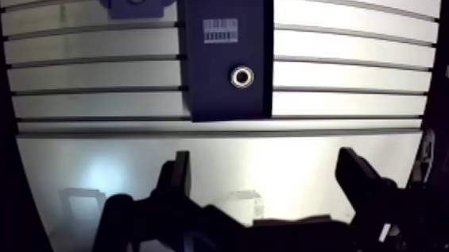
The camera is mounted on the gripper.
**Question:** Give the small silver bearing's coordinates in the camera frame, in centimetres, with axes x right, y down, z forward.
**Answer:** [4.8, -6.9, 46.4]

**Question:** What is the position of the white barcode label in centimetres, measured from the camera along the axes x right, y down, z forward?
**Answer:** [1.5, -13.0, 43.9]

